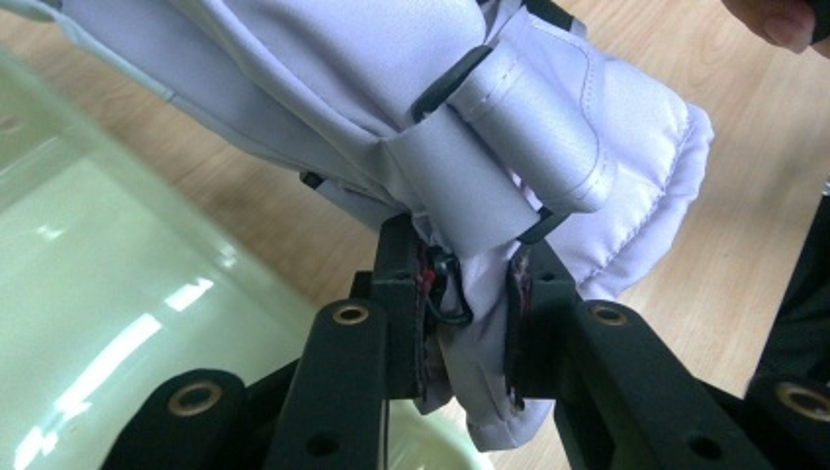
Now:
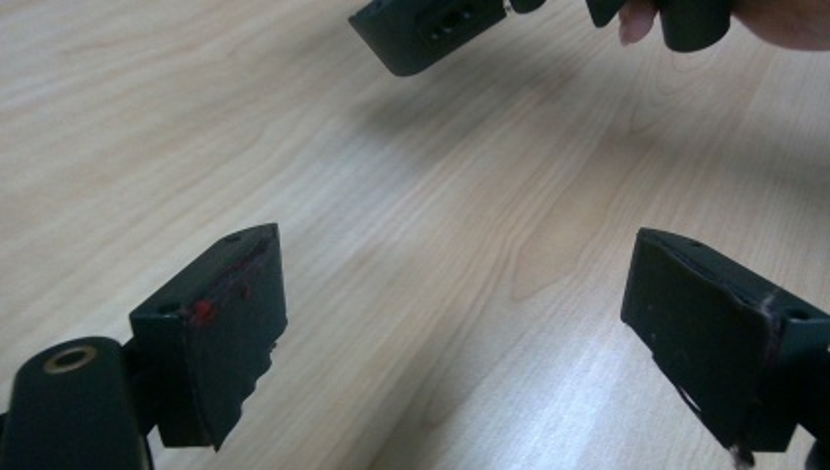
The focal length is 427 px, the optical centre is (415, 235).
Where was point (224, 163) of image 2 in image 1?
hidden
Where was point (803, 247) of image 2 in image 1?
[775, 203]
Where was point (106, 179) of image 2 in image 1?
hidden
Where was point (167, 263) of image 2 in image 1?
hidden
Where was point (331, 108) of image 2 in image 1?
hidden
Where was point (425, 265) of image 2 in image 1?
hidden
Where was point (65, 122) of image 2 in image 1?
hidden
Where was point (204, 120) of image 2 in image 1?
hidden
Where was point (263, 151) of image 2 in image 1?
hidden
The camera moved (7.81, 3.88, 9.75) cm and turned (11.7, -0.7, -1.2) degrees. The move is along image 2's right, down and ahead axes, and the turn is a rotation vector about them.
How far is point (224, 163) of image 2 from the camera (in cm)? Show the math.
Match in image 1: hidden, so can't triangulate
Estimated depth ≈ 17.7 cm
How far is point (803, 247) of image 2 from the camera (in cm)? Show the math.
Match in image 1: (775, 203)
Lens distortion: small
With the camera's turn undone = (775, 203) rotated by (-11.7, 0.7, 1.2) degrees = (786, 298)
Parallax in y = 298 - 247 = 51 px
Pixels from centre = 298 - 235 = 63 px
Depth = (focal length * move down - pixels from centre * move ahead) / parallax = (427 * 3.88 - 63 * 9.75) / 51 = (1656.76 - 614.25) / 51 = 1042.51 / 51 = 20.4 cm
